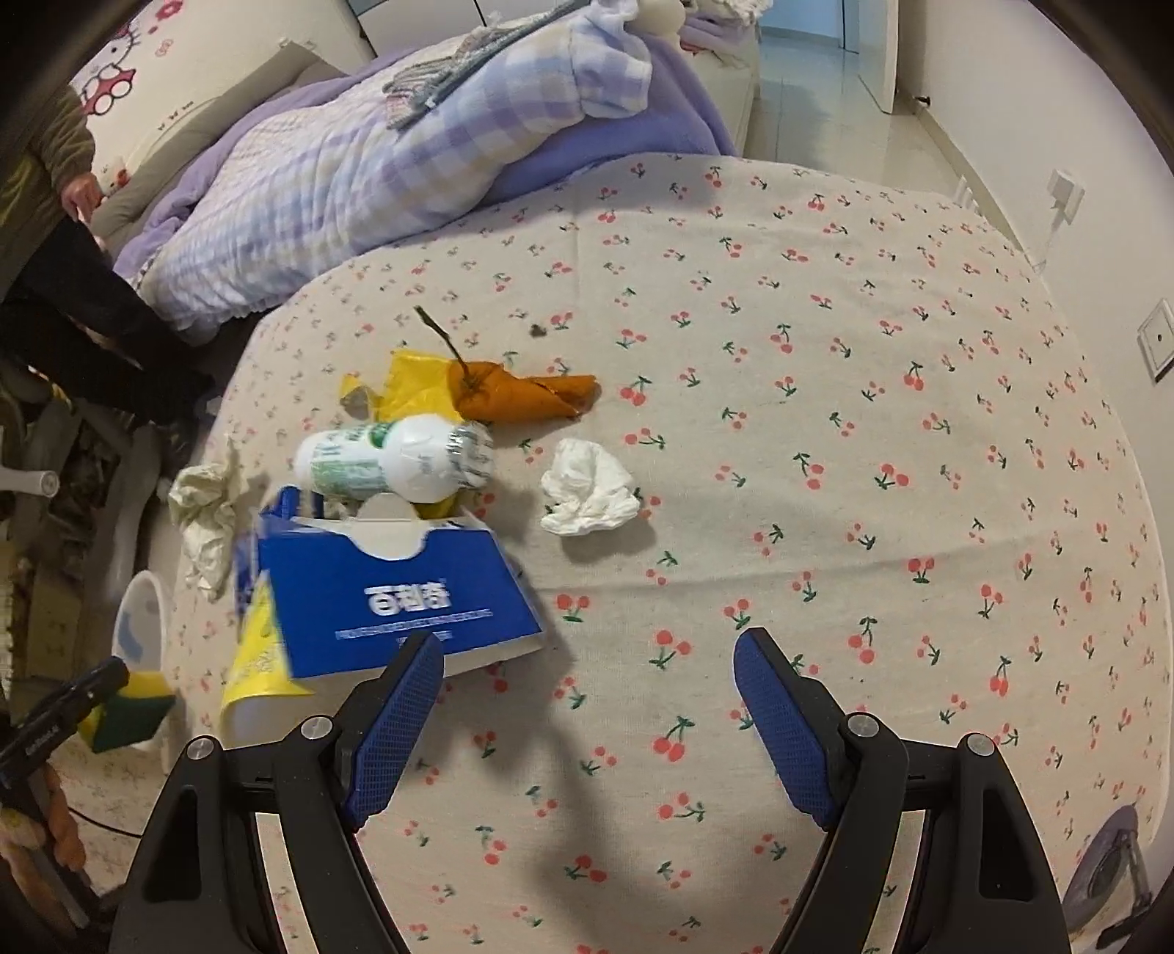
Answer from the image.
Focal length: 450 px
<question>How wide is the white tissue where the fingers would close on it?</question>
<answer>roughly 0.039 metres</answer>
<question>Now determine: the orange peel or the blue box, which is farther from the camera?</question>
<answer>The orange peel lies farther out.</answer>
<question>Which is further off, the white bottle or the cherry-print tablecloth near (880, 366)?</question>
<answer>That's the cherry-print tablecloth.</answer>
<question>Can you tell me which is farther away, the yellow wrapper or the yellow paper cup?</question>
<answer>I think the yellow wrapper.</answer>
